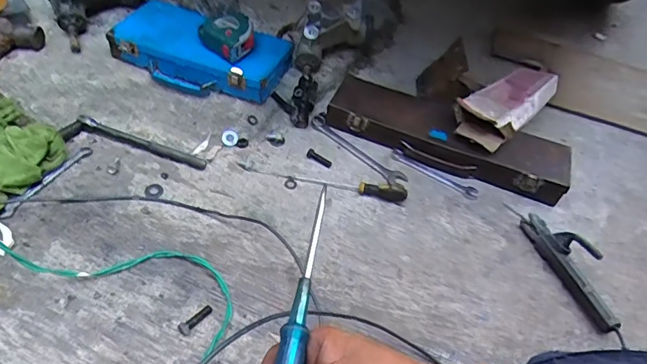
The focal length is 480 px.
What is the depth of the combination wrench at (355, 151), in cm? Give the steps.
Opposite edges: (316, 115), (405, 181)
Actual span parallel to the image plane ≈ 19.1 cm
Span in pixels = √((405 − 316)² + (181 − 115)²) = 111 px
Distance = focal length × actual span / span in pixels = 480 × 19.1 / 111 = 82.6 cm
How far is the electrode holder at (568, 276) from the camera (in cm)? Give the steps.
Opposite edges: (530, 213), (620, 327)
Actual span parallel to the image plane ≈ 20.8 cm
Span in pixels = √((620 − 530)² + (327 − 213)²) = 145 px
Distance = focal length × actual span / span in pixels = 480 × 20.8 / 145 = 68.9 cm
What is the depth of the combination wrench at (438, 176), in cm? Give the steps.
Opposite edges: (392, 153), (477, 196)
Actual span parallel to the image plane ≈ 16.2 cm
Span in pixels = √((477 − 392)² + (196 − 153)²) = 95 px
Distance = focal length × actual span / span in pixels = 480 × 16.2 / 95 = 81.9 cm
